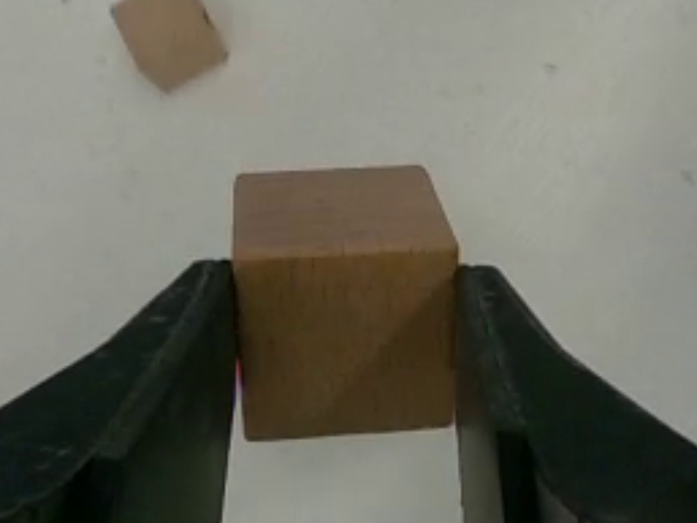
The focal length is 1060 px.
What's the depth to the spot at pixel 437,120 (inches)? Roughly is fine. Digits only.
16
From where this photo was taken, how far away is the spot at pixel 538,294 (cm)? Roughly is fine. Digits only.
39
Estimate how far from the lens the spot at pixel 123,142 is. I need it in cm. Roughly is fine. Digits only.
42
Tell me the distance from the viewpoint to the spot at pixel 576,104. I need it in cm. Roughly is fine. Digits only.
40
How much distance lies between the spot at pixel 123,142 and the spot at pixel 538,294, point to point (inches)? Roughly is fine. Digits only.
7
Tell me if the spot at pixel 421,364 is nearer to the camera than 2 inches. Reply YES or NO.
NO
